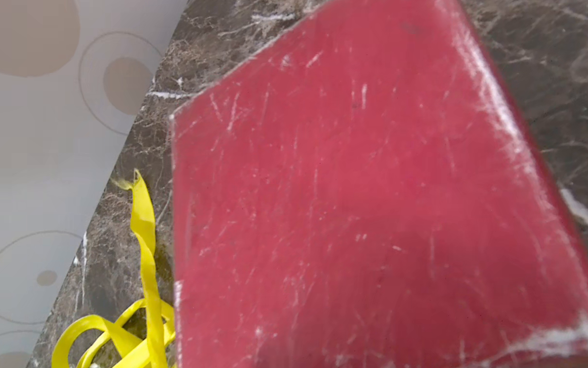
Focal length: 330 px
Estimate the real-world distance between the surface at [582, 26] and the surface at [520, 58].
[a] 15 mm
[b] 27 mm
[b] 27 mm
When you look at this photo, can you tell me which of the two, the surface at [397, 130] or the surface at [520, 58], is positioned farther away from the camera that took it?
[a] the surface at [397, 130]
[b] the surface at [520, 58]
[b] the surface at [520, 58]
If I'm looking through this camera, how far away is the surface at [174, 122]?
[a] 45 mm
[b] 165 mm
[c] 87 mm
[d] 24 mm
[b] 165 mm
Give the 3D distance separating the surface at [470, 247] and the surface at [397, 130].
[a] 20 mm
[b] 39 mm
[b] 39 mm
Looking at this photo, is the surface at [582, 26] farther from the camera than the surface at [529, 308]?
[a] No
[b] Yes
[b] Yes
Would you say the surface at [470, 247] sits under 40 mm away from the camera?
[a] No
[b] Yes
[a] No
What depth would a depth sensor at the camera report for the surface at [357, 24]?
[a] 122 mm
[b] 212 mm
[a] 122 mm
